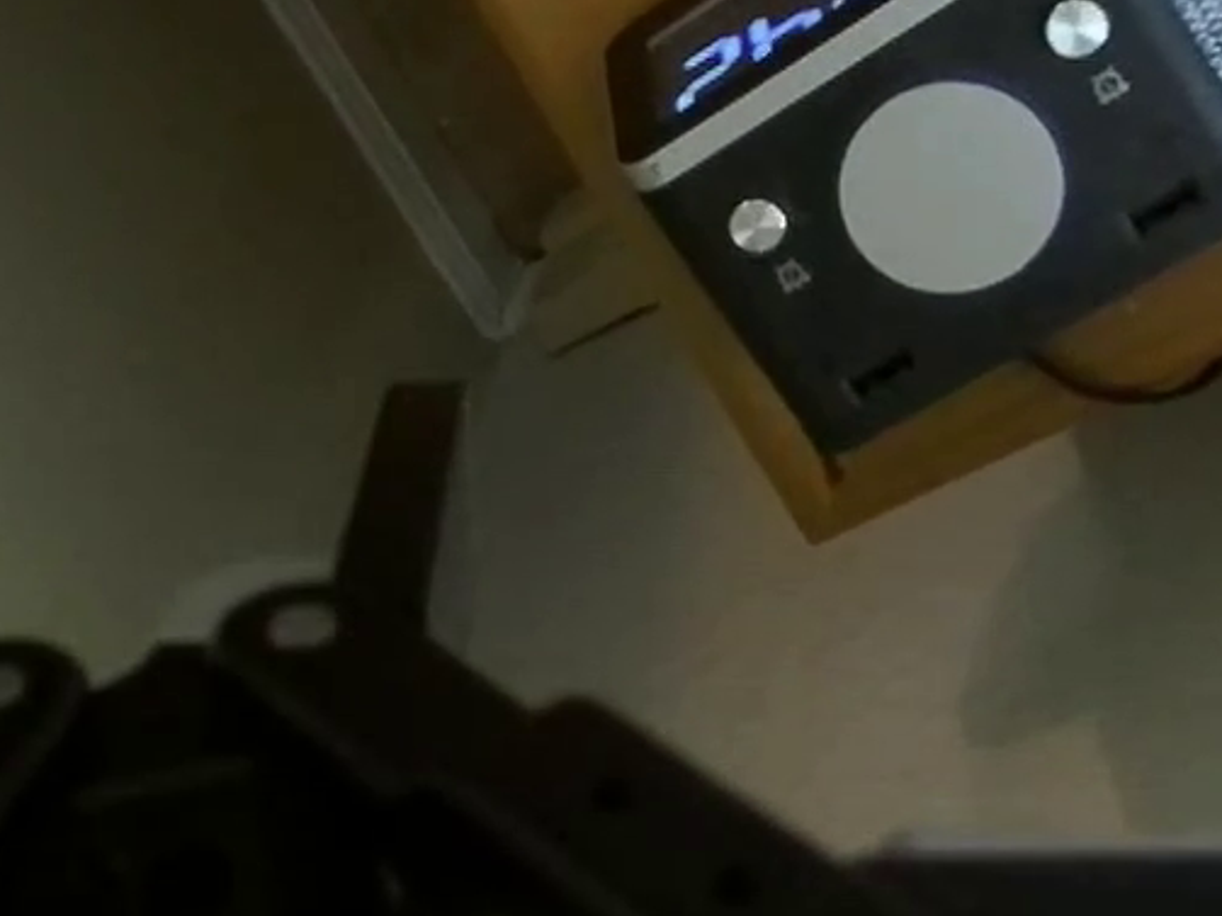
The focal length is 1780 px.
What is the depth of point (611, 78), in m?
0.36
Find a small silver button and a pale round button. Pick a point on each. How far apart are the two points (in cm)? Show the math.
Small silver button: pixel (1077, 30), depth ≈ 30.4 cm
Pale round button: pixel (948, 188), depth ≈ 31.4 cm
Difference in the image plane ≈ 3.4 cm
Depth difference = 31.4 - 30.4 = 1.0 cm
Total distance = √(difference in the image plane² + depth difference²) = √(3.4² + 1.0²) = 3.5 cm
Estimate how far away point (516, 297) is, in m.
1.01
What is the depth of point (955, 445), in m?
0.40
